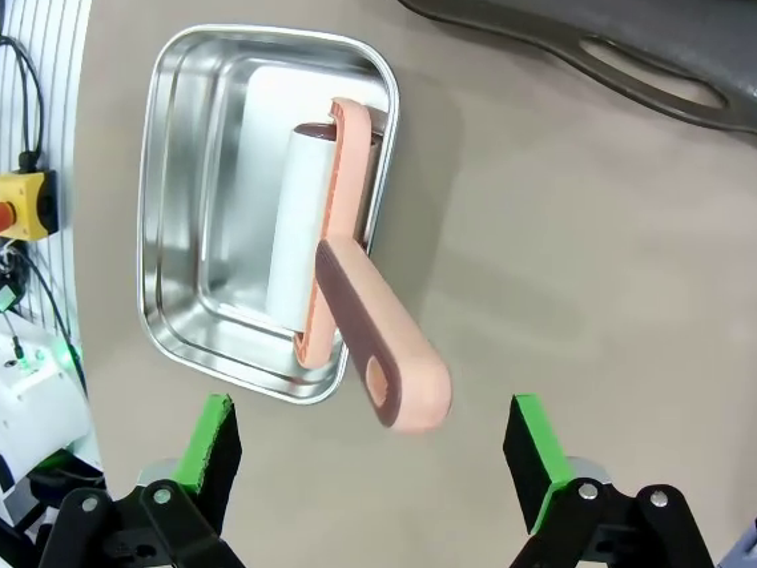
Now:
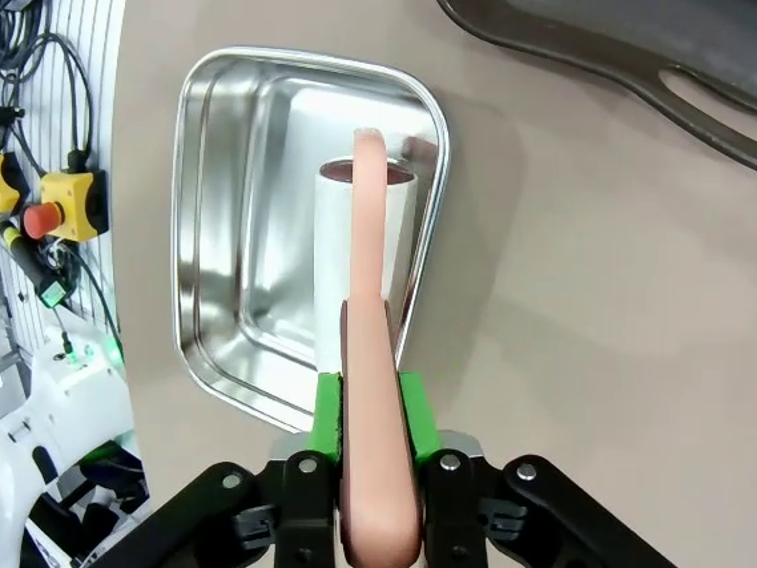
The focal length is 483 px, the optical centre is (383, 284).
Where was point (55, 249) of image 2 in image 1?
[5, 252]
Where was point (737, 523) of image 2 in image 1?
[691, 463]
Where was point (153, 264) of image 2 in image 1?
[112, 246]
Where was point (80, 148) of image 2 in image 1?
[31, 149]
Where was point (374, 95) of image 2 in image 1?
[326, 71]
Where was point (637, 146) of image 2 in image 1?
[562, 107]
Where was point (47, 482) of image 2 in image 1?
[4, 490]
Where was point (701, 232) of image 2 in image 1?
[625, 180]
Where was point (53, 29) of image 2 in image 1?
[6, 32]
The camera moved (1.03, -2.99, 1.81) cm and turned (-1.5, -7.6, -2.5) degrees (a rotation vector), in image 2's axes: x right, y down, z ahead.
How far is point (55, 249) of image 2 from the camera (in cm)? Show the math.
Match in image 1: (5, 252)
Lens distortion: too large to triangulate
Depth by eye ≈ 55.5 cm
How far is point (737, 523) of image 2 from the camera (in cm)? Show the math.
Match in image 1: (691, 463)
Lens distortion: too large to triangulate
Depth by eye ≈ 23.0 cm
